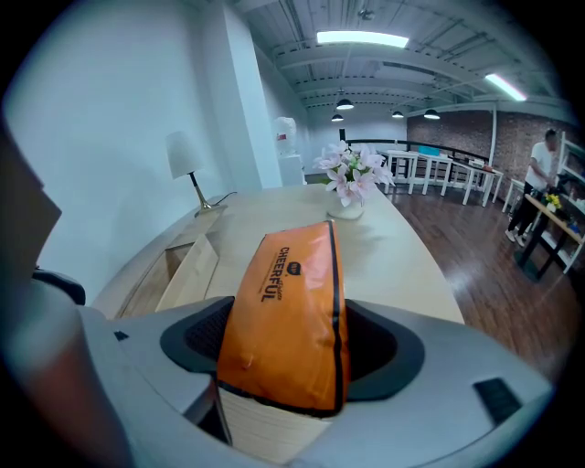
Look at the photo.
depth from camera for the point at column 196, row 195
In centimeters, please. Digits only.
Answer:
77.9
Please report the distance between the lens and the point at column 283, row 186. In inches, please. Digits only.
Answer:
66.5
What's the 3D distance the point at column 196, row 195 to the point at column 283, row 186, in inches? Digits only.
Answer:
43.4
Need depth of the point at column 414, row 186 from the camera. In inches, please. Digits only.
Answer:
98.6
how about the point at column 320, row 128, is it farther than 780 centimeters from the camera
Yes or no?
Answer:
no
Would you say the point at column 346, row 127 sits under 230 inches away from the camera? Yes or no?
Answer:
yes
